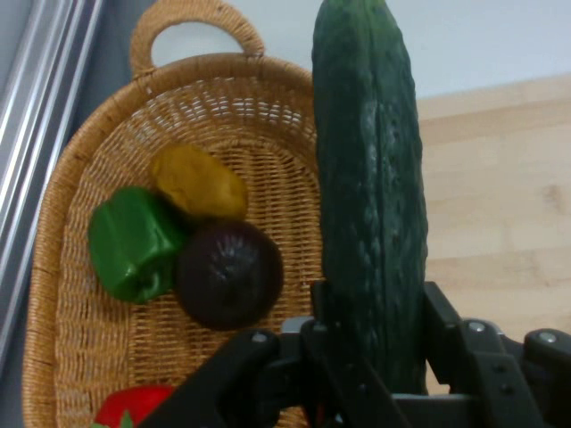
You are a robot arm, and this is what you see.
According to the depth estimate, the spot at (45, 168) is forty-eight centimetres from the camera.
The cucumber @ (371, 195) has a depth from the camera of fifteen centimetres.
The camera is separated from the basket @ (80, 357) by forty-two centimetres.
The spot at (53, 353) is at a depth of forty-one centimetres.
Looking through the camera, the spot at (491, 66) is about forty-six centimetres away.
